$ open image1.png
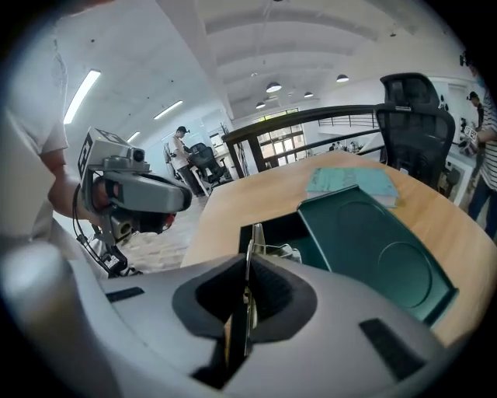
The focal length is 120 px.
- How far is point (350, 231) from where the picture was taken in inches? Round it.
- Estimated at 5in.
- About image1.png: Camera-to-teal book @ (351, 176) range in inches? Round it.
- That's 11in.
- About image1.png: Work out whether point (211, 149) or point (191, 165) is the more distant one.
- Point (191, 165).
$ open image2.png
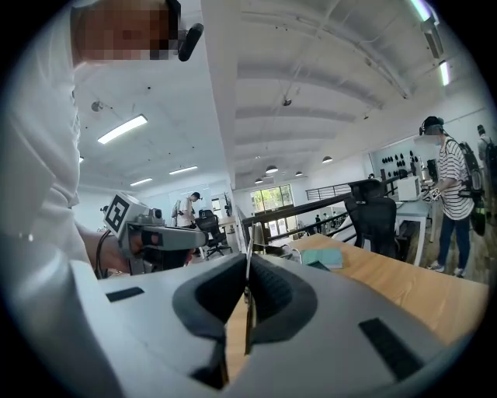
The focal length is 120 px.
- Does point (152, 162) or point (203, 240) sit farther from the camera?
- My answer is point (152, 162).
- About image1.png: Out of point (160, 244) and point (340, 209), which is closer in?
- Closer: point (340, 209)
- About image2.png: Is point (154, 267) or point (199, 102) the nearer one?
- That's point (154, 267).
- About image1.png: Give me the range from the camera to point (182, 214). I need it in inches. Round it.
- 94in, roughly.
